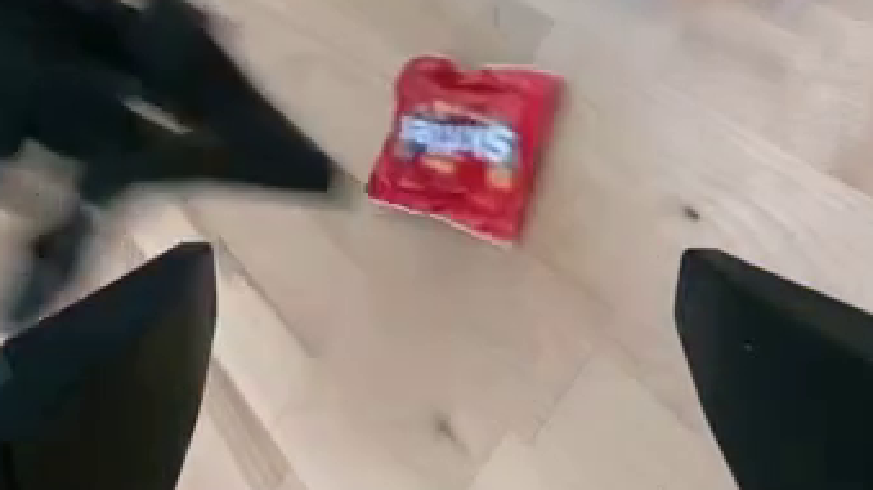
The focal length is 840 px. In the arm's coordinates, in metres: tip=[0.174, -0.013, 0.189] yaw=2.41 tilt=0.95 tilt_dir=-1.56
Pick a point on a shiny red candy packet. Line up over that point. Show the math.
Shiny red candy packet: at (462, 148)
Spot straight below the gripper: (861, 327)
Gap right in the picture ≈ -0.135 m
Gap up in the picture ≈ 0.077 m
Picture right, in the arm's axes = (cos(yaw), sin(yaw)) = (cos(2.41), sin(2.41)) = (-0.744, 0.668)
Picture up, in the arm's axes = (-sin(yaw), cos(yaw)) = (-0.668, -0.744)
Move = gap right · picture right + gap up · picture up = -0.135 · (-0.744, 0.668) + 0.077 · (-0.668, -0.744) = (0.049, -0.147) m
Goal = tip + move = (0.174, -0.013) + (0.049, -0.147) = (0.223, -0.160) m
Distance to move = √(0.049² + (-0.147)²) = 0.155 m
Lined up to begin with (within 0.02 m)? 0.155 ≥ 0.02, so no
